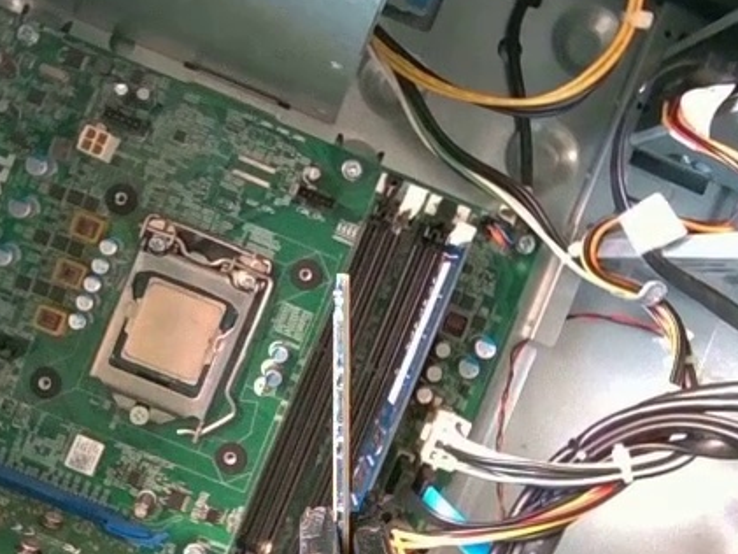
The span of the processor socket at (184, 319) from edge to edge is 0.050 m.
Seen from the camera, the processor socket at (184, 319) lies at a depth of 0.258 m.
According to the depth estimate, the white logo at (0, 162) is 0.260 m from the camera.
